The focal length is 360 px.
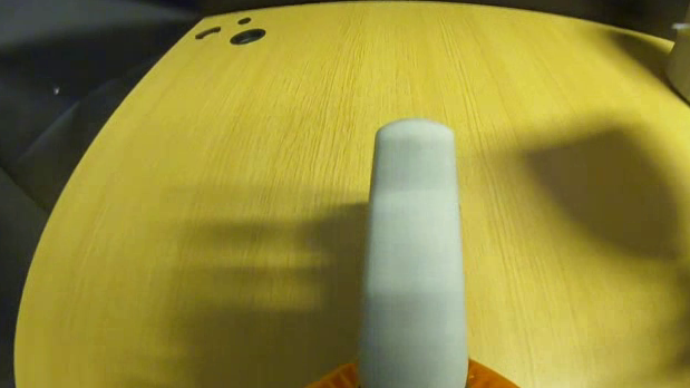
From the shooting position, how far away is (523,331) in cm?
18.8

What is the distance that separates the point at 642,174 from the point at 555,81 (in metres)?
0.17

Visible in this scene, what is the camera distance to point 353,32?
0.45m

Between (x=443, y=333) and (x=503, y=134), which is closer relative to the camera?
(x=443, y=333)

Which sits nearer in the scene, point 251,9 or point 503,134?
point 503,134

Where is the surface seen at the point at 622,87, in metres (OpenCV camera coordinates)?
(0.346, -0.161, 0.335)

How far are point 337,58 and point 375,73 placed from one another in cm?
6.3

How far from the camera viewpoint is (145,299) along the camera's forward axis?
0.23 metres

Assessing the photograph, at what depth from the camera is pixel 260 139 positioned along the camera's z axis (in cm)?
32.2

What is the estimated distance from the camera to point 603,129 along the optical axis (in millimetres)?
290

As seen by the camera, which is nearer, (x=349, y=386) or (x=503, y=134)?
(x=349, y=386)

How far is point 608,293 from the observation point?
190 millimetres

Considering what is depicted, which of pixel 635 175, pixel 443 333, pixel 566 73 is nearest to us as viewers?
pixel 443 333

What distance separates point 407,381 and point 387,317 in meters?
0.03

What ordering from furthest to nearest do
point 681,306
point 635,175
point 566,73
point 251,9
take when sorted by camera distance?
point 251,9 → point 566,73 → point 635,175 → point 681,306

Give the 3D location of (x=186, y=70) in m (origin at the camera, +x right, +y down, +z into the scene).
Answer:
(-0.228, -0.192, 0.439)

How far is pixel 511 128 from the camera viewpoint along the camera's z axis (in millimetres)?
300

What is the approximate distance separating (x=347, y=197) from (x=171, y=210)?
0.501 ft

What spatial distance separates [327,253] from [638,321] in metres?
0.23

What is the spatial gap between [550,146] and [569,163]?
2.6cm

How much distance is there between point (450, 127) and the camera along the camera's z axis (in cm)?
30.7

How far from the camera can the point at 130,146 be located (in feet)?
1.14

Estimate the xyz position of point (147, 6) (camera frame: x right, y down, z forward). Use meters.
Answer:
(-0.388, -0.389, 0.503)
